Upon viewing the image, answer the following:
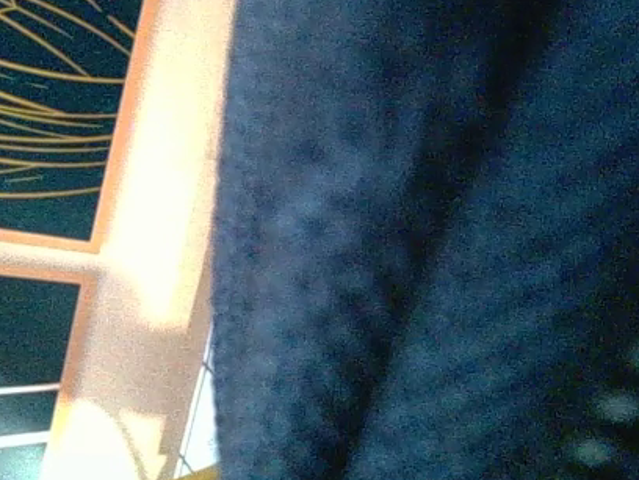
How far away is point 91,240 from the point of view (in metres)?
0.58

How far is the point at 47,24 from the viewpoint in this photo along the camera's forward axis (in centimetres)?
51.8

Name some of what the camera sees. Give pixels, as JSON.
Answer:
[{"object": "zip", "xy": [591, 452]}]

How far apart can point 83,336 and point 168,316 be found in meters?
0.09

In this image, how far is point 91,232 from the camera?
1.905 feet

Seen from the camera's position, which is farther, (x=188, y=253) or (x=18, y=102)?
(x=188, y=253)

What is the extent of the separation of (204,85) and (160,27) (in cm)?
6.7

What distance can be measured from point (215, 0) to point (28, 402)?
42.9cm

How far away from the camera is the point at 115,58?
21.81 inches

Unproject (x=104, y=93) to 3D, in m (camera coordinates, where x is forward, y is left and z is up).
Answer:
(0.556, 0.197, 0.134)

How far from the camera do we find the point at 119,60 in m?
0.56

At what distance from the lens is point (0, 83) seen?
510 mm

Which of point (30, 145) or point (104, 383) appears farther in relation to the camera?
point (104, 383)

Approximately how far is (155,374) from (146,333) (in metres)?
0.05

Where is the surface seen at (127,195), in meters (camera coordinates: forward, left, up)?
(0.591, 0.186, 0.043)

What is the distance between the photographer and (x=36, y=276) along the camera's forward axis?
0.56m

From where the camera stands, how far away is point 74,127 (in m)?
0.55
